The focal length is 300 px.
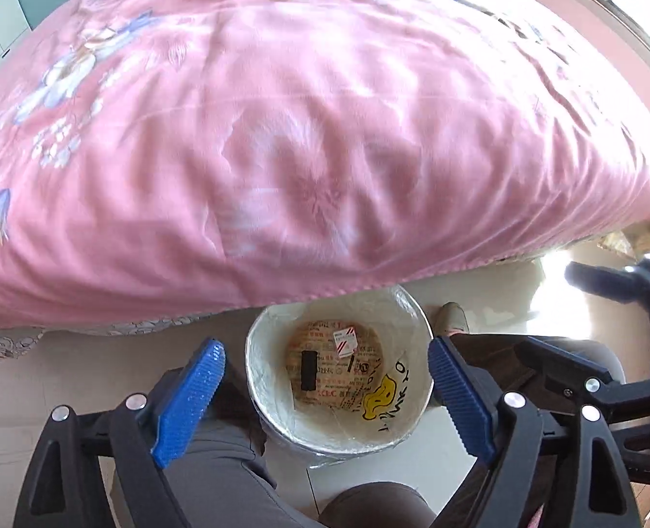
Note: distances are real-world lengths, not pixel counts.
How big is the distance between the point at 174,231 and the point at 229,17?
250 mm

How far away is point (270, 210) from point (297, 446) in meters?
0.287

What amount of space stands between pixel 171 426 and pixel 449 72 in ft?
0.937

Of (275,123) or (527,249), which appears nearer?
(275,123)

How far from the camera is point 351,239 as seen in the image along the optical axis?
221 millimetres

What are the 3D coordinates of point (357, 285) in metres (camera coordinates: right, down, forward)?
(0.031, 0.021, 0.285)

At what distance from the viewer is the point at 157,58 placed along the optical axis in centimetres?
19.2

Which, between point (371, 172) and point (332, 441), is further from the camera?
point (332, 441)

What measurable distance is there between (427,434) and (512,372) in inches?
15.09

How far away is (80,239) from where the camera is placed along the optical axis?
0.521 feet

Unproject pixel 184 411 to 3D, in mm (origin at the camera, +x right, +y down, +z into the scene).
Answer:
(-44, 47, 78)

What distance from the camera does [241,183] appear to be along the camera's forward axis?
178 mm

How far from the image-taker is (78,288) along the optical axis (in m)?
0.174

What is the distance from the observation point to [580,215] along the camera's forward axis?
25.0cm

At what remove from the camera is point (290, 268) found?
8.88 inches

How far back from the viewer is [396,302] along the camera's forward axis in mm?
381

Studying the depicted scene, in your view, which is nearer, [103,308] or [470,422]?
[470,422]

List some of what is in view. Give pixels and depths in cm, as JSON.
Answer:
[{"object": "printed brown paper", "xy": [350, 386], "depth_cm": 60.9}]
